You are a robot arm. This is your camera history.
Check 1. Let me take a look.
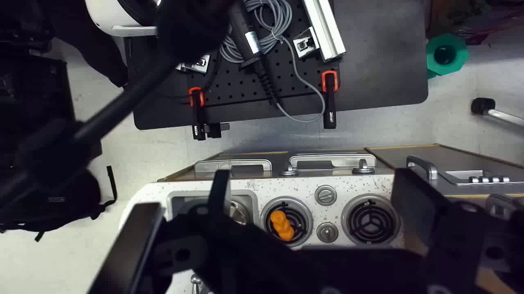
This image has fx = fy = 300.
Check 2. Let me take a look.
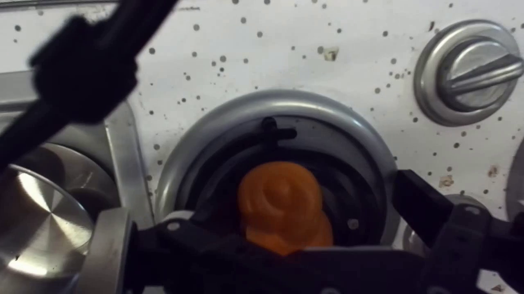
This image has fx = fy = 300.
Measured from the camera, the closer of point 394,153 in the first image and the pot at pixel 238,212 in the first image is the pot at pixel 238,212 in the first image.
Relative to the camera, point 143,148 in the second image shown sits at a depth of 0.150 m.
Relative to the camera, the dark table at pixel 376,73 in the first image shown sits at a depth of 0.603 m.
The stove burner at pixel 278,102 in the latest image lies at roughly 0.136 m from the camera.
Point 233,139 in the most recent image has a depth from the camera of 0.139 m.
